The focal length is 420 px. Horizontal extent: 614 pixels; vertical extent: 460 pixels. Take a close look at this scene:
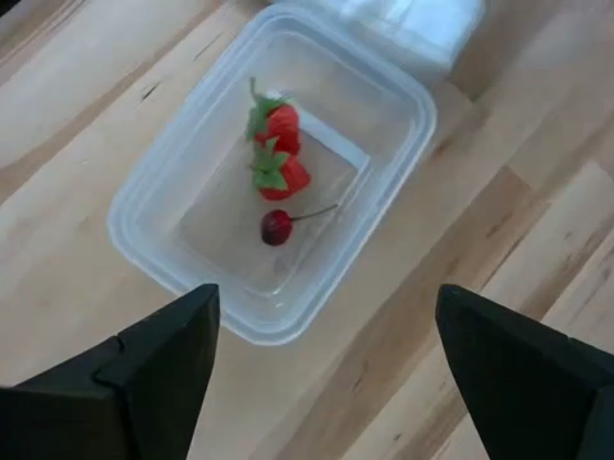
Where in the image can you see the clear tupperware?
(223, 228)

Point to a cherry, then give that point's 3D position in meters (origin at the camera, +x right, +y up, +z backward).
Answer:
[278, 228], at (-0.018, 0.001, -0.262)

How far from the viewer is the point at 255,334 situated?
0.694ft

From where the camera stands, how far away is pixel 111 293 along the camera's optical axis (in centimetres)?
25.8

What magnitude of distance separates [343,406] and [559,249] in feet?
0.61

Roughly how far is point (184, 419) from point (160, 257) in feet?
0.50

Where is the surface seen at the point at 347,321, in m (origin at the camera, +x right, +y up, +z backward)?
(0.026, -0.060, -0.270)

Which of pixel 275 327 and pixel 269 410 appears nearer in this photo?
pixel 275 327

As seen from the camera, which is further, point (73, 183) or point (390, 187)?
point (73, 183)

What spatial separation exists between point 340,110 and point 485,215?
124 mm

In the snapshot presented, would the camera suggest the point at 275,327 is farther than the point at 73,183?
No

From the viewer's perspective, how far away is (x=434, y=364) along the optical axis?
0.891 ft

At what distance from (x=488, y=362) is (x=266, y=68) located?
25.6cm

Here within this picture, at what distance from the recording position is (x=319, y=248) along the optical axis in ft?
0.90

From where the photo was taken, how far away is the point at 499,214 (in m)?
0.29

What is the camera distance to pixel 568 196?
29.8 centimetres

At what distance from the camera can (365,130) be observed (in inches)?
11.40

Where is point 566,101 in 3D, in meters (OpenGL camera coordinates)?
(0.192, 0.095, -0.309)

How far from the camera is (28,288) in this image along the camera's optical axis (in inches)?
9.96
